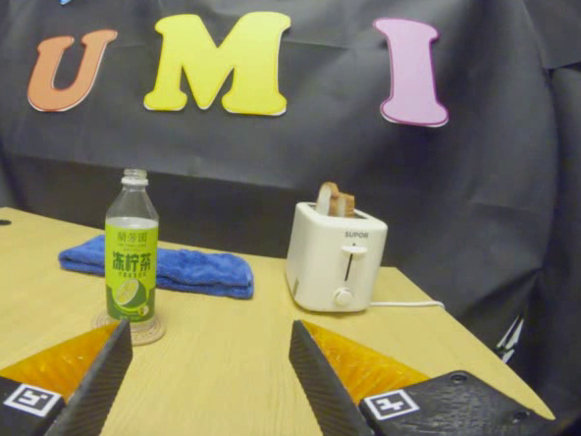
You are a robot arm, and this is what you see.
Q: Which one is deeper in the image, the round coaster at pixel 147,336 or the folded blue towel at pixel 177,268? Answer in JSON.
A: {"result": "folded blue towel"}
Q: Which one is deeper in the image, the white toaster at pixel 336,256 or the spot at 380,134? Answer in JSON.
A: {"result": "spot at 380,134"}
Q: Which one is deeper in the image, the spot at 380,191 or the spot at 305,230? Answer in JSON.
A: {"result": "spot at 380,191"}
Q: Which one is deeper in the image, the spot at 342,404 or the spot at 50,402? Answer in JSON.
A: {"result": "spot at 342,404"}
Q: Which one is deeper in the image, the spot at 53,78 or the spot at 166,394? Answer in JSON.
A: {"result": "spot at 53,78"}
Q: Using depth, how far is the round coaster at pixel 147,336 from the folded blue towel at pixel 177,268? Measure in cm. Answer in JSON.
A: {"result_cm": 19.0}
